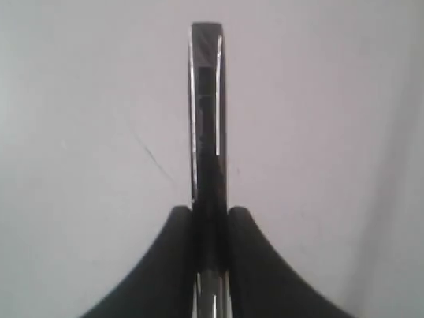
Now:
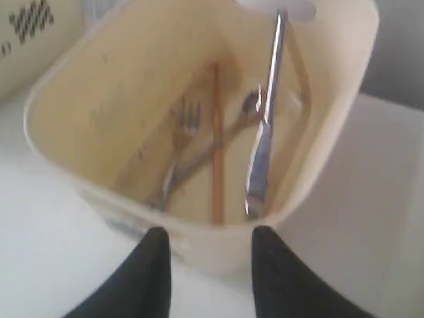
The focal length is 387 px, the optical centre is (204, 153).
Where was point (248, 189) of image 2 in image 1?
out of view
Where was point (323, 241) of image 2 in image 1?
out of view
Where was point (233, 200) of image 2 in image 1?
out of view
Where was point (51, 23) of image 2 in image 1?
out of view
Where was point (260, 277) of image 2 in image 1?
on the gripper
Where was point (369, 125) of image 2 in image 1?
out of view
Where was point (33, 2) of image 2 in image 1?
out of view
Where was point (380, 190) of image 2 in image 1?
out of view
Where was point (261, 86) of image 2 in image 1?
out of view
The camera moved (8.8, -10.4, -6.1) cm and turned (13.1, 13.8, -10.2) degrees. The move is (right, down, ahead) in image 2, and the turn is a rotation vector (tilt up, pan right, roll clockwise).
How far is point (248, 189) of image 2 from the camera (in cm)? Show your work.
In image 1: out of view, so can't triangulate
Estimated depth ≈ 36.6 cm
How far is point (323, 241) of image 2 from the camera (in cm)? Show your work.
In image 1: out of view, so can't triangulate
Estimated depth ≈ 34.4 cm
